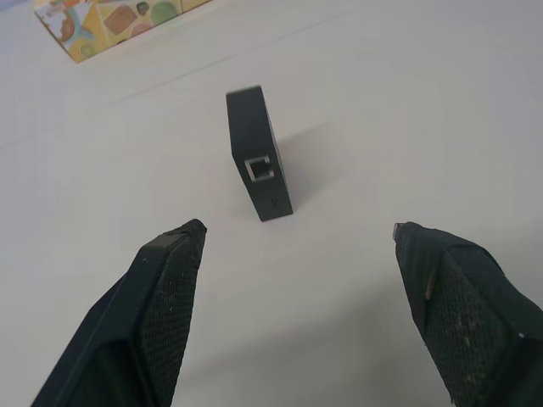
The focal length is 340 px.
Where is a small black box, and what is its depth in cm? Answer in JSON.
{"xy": [255, 153], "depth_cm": 13.9}
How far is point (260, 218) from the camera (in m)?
0.17
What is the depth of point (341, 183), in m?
0.18
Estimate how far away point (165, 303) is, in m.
0.07
